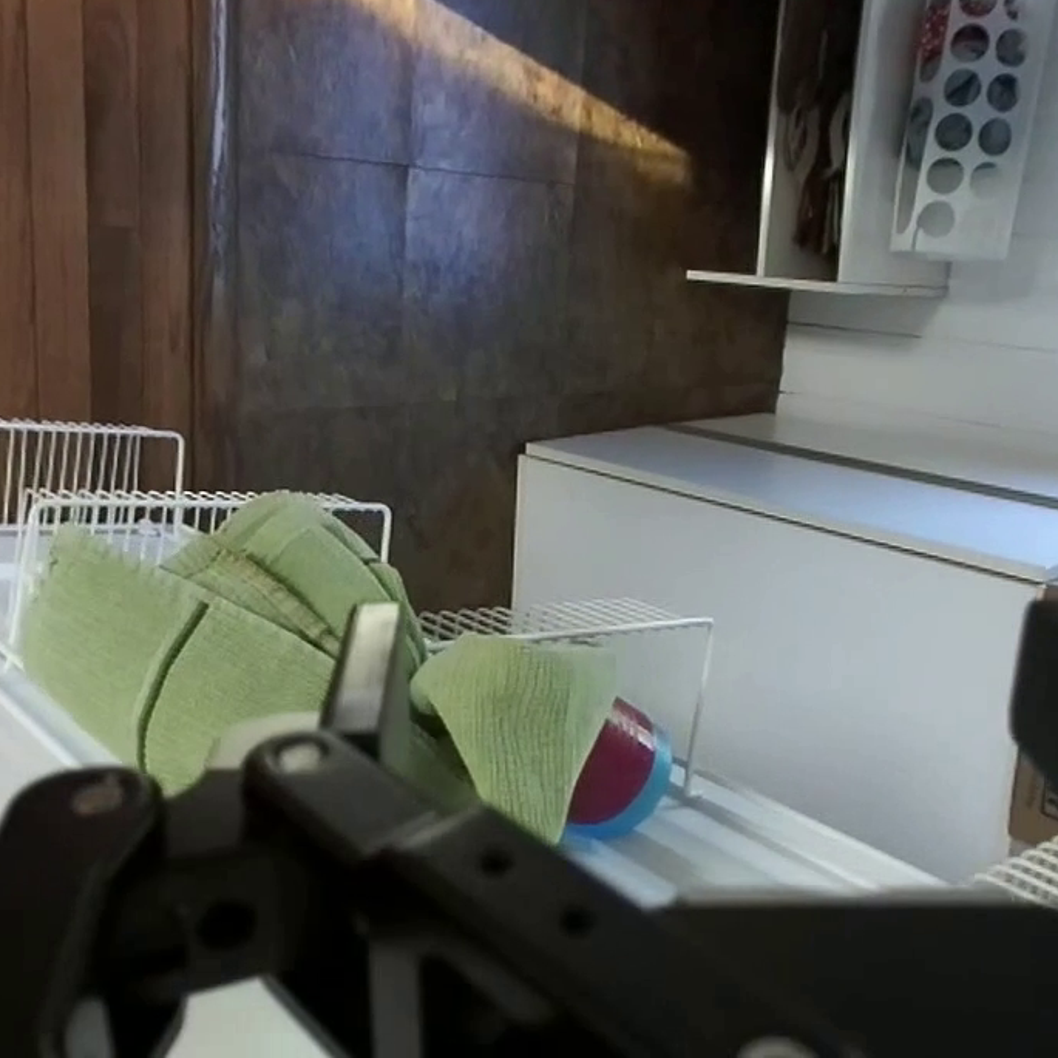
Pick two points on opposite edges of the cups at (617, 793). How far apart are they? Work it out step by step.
Physical size ≈ 7.2 cm
Edge pixels: (596, 839), (653, 722)
Size in pixels = √((653 - 596)² + (839 - 722)²) = 130 px
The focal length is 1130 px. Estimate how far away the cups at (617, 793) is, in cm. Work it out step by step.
Depth = focal length · physical size / size in pixels = 1130 · 7.2 / 130 = 62.6 cm
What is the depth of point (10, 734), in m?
0.672
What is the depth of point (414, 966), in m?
0.094
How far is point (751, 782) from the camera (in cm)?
140.8
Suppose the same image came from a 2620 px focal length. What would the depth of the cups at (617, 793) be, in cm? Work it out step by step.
Depth = focal length · physical size / size in pixels = 2620 · 7.2 / 130 = 145.1 cm
